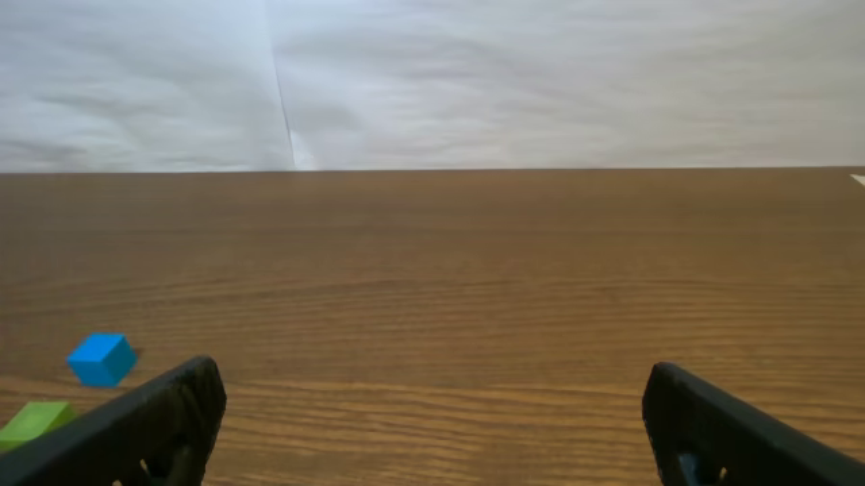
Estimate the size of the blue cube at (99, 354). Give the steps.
Actual size ~ 4.1 cm
Edge pixels: (87, 337), (118, 381)
Apparent size = sqrt((118 - 87)**2 + (381 - 337)**2) = 54 px
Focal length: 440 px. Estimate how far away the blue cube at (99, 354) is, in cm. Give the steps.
Depth = focal length * actual size / apparent size = 440 * 4.1 / 54 = 33.4 cm
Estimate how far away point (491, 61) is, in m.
0.554
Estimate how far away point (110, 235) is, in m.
0.504
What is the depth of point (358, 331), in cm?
36.2
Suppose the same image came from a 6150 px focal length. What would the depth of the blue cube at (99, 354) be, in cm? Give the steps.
Depth = focal length * actual size / apparent size = 6150 * 4.1 / 54 = 466.9 cm
